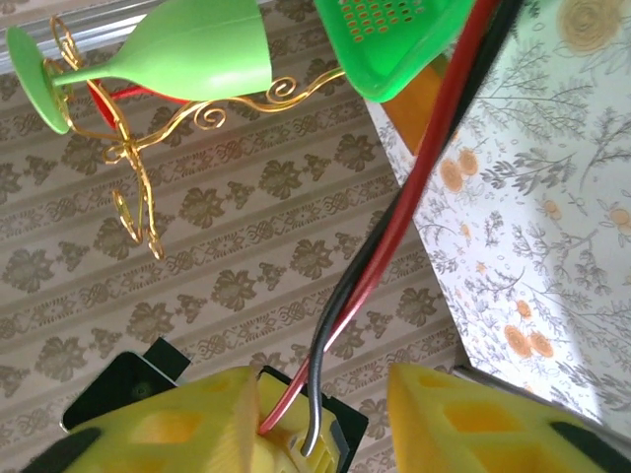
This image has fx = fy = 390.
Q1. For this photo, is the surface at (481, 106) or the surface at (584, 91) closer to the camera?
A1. the surface at (584, 91)

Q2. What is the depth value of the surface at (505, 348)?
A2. 46.7 cm

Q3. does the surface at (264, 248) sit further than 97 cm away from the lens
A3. no

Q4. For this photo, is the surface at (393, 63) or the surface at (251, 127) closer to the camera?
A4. the surface at (393, 63)

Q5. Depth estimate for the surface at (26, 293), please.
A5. 56.8 cm

